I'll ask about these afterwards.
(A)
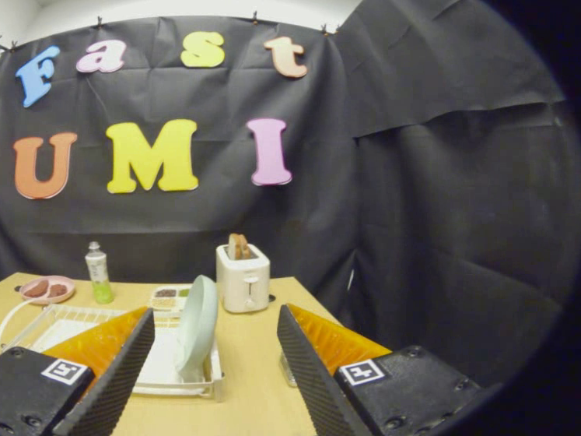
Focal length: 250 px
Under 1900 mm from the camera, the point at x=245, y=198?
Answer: Yes
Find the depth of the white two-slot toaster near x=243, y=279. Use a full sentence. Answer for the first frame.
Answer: The estimated depth of the white two-slot toaster near x=243, y=279 from the camera is 621 mm.
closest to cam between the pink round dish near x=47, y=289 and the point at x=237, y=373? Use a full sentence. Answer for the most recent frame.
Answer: Of the two, the pink round dish near x=47, y=289 and the point at x=237, y=373, the one nearest the camera is the point at x=237, y=373.
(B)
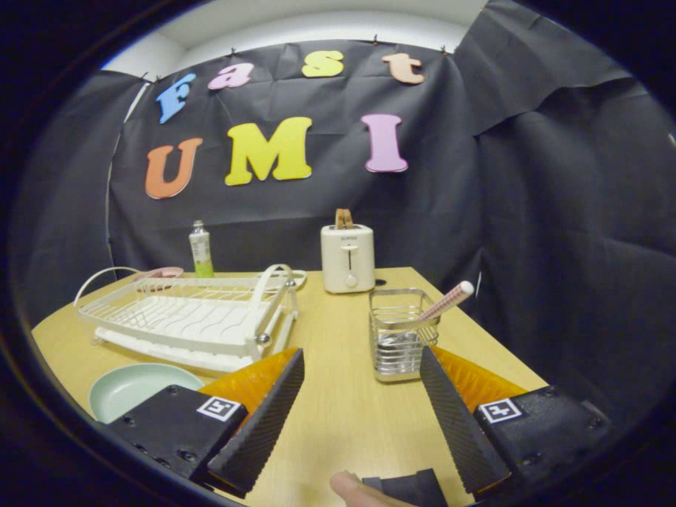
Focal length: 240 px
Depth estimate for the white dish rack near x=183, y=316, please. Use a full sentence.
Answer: The z-distance from the camera to the white dish rack near x=183, y=316 is 388 mm.
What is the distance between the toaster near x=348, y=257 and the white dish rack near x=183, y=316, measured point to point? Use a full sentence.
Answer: As the crow flies, the toaster near x=348, y=257 to the white dish rack near x=183, y=316 is 393 mm.
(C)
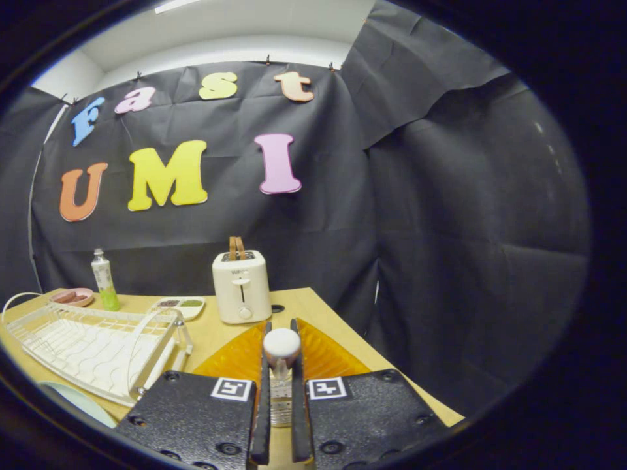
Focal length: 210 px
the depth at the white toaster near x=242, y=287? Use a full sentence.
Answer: Judging by eye, the white toaster near x=242, y=287 is 412 mm from the camera.
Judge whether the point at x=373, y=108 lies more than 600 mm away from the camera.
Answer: Yes
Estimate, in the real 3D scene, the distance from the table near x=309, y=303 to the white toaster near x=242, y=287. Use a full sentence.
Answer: The white toaster near x=242, y=287 lies at a distance from the table near x=309, y=303 of about 210 mm.
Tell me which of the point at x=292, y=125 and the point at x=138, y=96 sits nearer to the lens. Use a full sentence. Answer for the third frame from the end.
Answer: Of the two, the point at x=292, y=125 and the point at x=138, y=96, the one nearest the camera is the point at x=138, y=96.
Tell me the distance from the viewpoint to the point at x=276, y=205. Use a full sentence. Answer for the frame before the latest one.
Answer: In camera coordinates, the point at x=276, y=205 has a depth of 854 mm.
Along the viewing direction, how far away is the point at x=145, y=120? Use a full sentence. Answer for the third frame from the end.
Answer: The point at x=145, y=120 sits 761 mm from the camera.
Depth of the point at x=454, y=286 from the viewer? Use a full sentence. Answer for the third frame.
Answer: Relative to the camera, the point at x=454, y=286 sits at a depth of 483 mm.
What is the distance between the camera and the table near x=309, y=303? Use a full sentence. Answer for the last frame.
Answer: The camera's distance to the table near x=309, y=303 comes out to 544 mm.
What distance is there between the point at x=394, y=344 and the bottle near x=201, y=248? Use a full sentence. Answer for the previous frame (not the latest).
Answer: The distance of the point at x=394, y=344 from the bottle near x=201, y=248 is about 607 mm.
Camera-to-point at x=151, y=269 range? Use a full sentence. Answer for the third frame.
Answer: Judging by eye, the point at x=151, y=269 is 612 mm from the camera.
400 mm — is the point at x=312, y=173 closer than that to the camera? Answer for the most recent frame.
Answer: No
